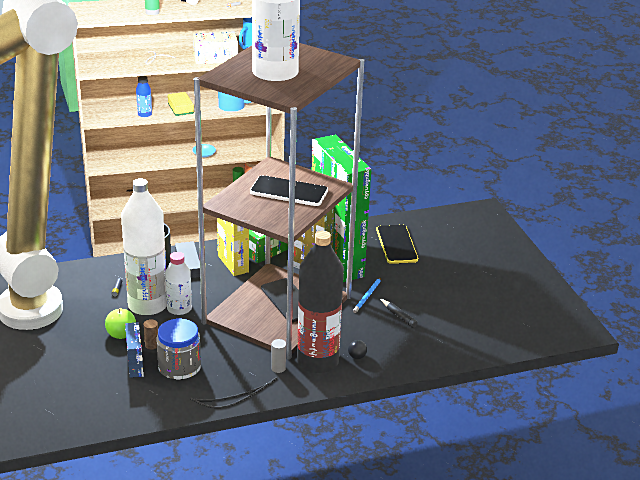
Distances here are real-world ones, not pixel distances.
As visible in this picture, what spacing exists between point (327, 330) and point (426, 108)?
2.610 meters

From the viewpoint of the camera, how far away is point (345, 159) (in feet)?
8.236

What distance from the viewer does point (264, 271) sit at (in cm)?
262.2

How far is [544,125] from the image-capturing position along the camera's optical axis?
15.317ft

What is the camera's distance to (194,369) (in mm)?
2317

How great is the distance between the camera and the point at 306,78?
2171mm

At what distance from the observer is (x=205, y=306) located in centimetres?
244.8

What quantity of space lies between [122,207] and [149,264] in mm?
1342

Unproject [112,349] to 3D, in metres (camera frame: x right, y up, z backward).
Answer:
(-0.434, -0.229, -2.392)

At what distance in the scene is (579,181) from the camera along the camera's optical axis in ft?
14.107

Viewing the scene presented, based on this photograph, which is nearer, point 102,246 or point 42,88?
point 42,88

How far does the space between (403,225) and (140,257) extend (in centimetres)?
71.3

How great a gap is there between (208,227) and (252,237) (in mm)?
1315

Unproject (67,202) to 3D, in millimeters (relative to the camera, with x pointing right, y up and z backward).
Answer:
(-898, 133, -4063)

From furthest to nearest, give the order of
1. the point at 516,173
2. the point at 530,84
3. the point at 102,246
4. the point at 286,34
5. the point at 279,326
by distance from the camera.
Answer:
the point at 530,84 > the point at 516,173 > the point at 102,246 > the point at 279,326 > the point at 286,34

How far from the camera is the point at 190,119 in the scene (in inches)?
139.72

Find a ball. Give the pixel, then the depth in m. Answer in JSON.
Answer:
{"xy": [357, 349], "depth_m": 2.366}

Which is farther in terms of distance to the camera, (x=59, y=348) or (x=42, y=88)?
(x=59, y=348)
